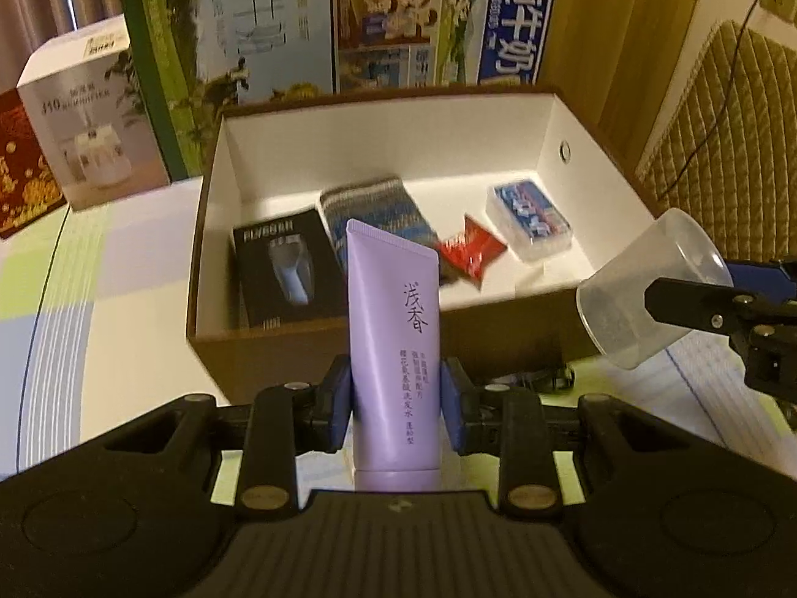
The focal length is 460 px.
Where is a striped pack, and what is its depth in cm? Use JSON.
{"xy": [377, 209], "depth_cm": 43.7}
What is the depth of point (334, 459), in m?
0.303
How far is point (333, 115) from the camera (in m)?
0.411
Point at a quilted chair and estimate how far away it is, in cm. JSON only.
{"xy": [759, 130], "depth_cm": 60.3}
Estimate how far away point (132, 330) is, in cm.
35.7
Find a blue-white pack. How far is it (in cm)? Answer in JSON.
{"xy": [531, 219], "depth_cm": 42.3}
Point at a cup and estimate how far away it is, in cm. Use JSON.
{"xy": [638, 288], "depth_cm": 18.2}
